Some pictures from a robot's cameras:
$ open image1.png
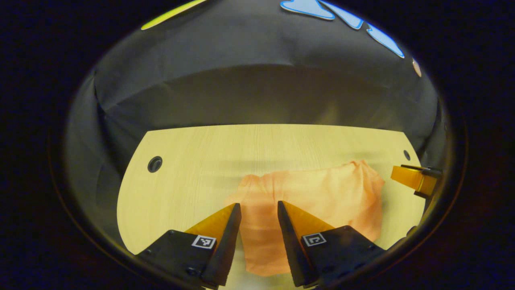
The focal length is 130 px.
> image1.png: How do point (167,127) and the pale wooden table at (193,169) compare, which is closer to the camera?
The nearer one is the pale wooden table at (193,169).
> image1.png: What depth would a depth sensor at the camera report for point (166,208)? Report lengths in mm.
Roughly 215 millimetres from the viewpoint.
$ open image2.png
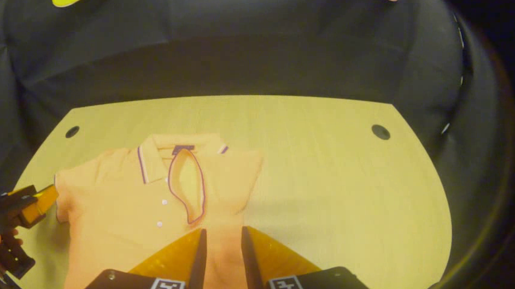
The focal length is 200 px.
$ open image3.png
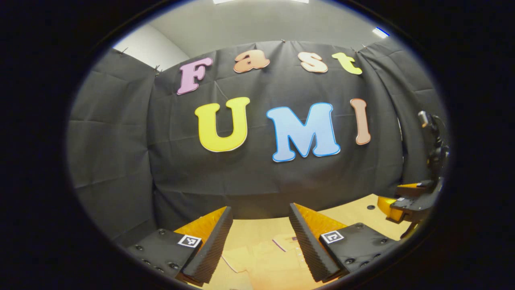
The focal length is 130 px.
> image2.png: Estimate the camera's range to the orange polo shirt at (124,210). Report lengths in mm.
Roughly 239 millimetres.
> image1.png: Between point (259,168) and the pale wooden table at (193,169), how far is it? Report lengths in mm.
Estimated: 167 millimetres.
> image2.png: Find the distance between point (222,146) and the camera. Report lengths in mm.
Estimated at 362 millimetres.
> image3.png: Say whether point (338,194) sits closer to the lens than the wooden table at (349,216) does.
no
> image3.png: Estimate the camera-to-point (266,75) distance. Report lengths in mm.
Around 866 millimetres.
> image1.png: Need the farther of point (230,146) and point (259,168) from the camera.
That's point (230,146).
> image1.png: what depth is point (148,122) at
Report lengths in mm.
Estimated at 399 millimetres.
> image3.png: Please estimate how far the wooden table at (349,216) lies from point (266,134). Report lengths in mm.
Roughly 754 millimetres in a straight line.
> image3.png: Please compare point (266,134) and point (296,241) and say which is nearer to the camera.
Point (296,241) is closer to the camera.
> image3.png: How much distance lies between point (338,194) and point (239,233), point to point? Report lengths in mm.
It comes to 655 millimetres.
